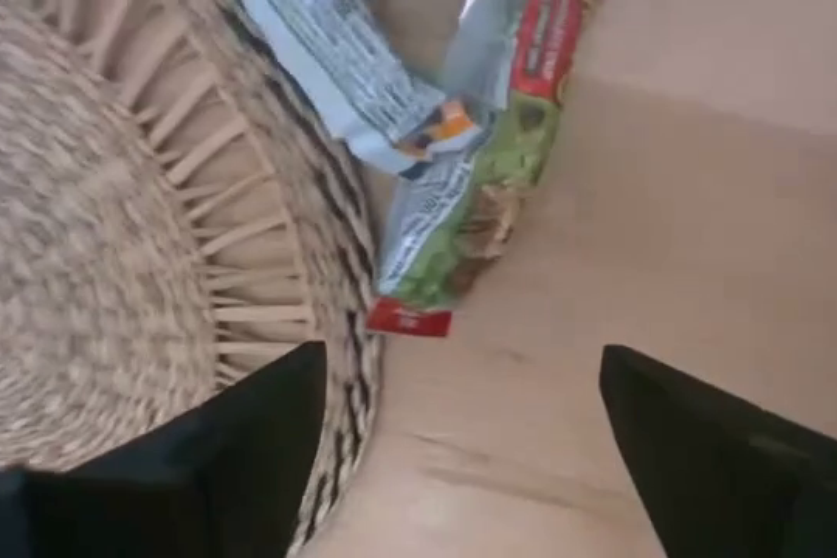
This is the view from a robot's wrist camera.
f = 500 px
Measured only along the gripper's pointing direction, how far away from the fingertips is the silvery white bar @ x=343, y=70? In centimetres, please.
Along the gripper's pointing direction, the silvery white bar @ x=343, y=70 lies ahead of the fingertips by 4 centimetres.

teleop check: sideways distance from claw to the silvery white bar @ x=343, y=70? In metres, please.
Lining my fingers up with the silvery white bar @ x=343, y=70 takes a sideways move of 0.03 metres to the left.

